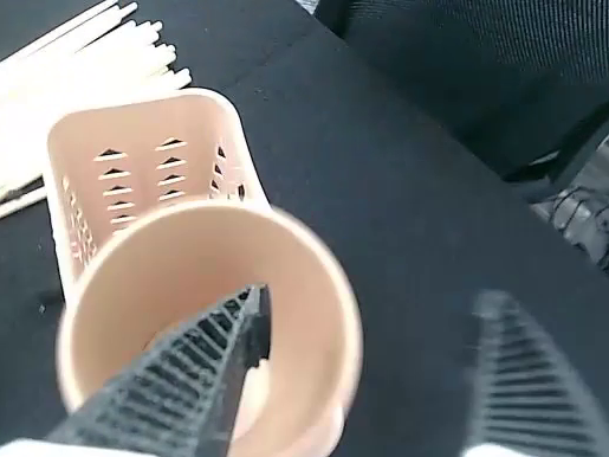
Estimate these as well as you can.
Q1. Any basket in view? True or false?
A1. true

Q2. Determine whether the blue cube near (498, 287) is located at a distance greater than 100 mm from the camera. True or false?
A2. I don't see any blue cube in this image.

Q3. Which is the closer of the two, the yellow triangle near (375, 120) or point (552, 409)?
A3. No yellow triangle in view, so I can't say.

